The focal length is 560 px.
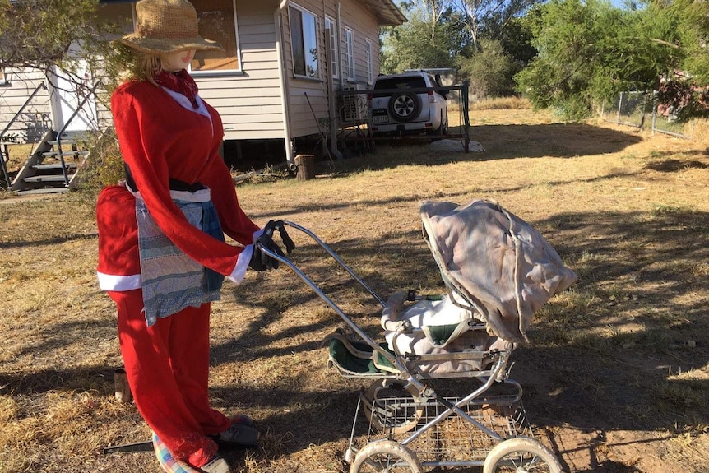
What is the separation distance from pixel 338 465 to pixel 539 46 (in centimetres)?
965

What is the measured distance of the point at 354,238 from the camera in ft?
21.3

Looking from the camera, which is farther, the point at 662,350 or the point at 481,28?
the point at 481,28

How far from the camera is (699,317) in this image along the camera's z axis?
4.15m

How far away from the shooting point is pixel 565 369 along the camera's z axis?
11.5 ft

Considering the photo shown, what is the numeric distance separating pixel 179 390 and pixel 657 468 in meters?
2.24

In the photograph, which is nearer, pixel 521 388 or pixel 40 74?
pixel 521 388

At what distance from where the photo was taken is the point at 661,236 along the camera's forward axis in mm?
6141

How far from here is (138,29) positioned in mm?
2318

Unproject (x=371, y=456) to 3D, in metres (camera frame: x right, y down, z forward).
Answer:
(0.07, 0.95, 2.42)

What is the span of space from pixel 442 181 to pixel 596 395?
694 centimetres

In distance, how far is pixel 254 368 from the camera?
3.66 metres

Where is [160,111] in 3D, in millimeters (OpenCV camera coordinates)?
(-769, -496, 2236)

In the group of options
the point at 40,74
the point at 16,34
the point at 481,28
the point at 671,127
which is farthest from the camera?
the point at 481,28

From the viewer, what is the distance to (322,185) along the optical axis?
1011 centimetres

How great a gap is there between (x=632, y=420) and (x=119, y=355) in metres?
3.19

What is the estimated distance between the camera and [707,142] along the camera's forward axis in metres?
13.2

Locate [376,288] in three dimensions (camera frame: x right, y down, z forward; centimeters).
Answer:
(19, 45, 490)

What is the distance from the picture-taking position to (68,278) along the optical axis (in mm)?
5484

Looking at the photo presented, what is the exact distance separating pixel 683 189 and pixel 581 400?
6889 mm

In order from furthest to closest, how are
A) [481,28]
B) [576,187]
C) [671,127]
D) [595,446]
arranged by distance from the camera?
[481,28] → [671,127] → [576,187] → [595,446]

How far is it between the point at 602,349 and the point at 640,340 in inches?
13.3

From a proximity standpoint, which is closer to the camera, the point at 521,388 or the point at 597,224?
the point at 521,388
